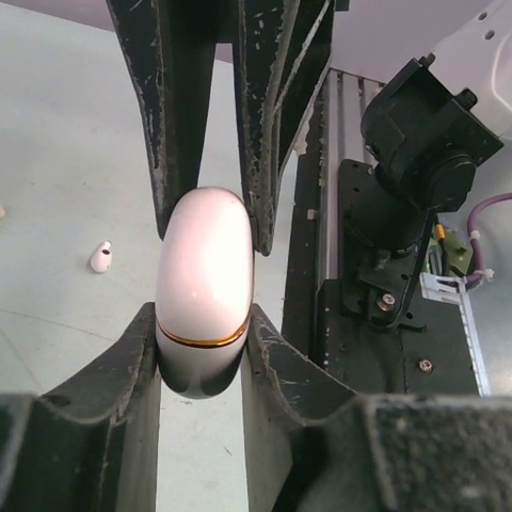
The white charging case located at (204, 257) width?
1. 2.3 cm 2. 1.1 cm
1.
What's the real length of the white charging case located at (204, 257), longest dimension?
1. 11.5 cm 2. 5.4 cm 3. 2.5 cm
2.
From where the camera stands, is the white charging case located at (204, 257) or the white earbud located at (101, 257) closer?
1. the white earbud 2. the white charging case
2.
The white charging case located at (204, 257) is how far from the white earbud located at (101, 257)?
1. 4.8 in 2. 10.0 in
2.
